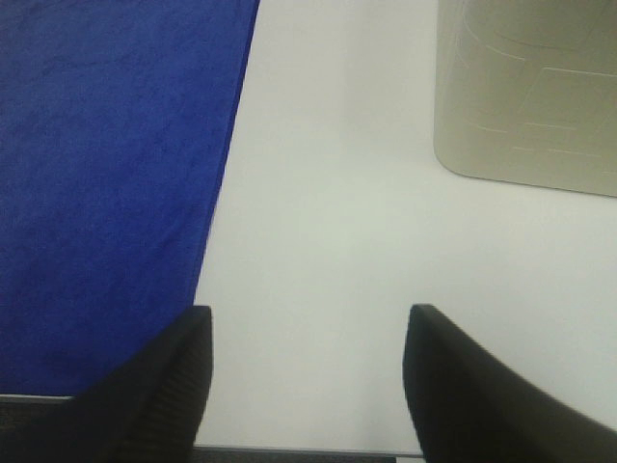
Q1. How far must you still advance to be level with the beige container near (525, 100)? Give it in centimeters.
A1. 23.5 centimeters

Q2. Where is the beige container left-right relative to the gripper fingers, and how far? Give it in centimeters.
A2. 15.4 centimeters right

